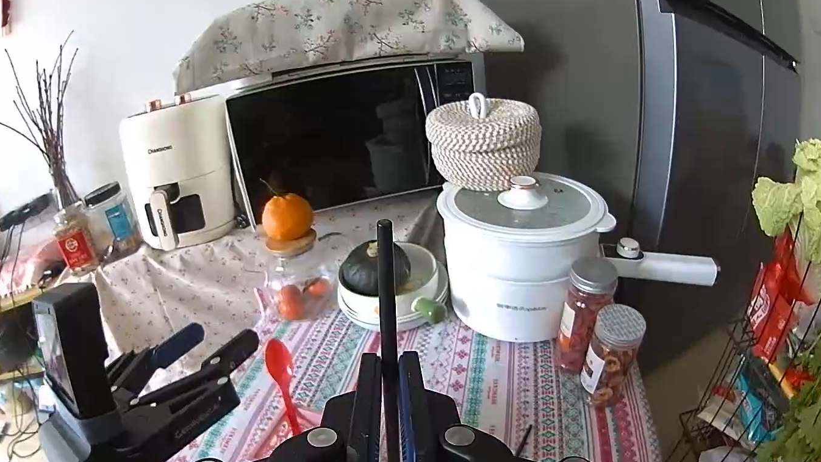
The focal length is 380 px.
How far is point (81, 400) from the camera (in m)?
0.133
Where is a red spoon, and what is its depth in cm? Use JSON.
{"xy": [275, 351], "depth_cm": 33.8}
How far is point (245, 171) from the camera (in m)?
0.601
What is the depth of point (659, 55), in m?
0.378
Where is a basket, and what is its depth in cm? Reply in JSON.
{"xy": [482, 142], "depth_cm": 44.3}
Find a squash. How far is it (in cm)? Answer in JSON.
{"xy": [285, 216], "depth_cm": 54.2}
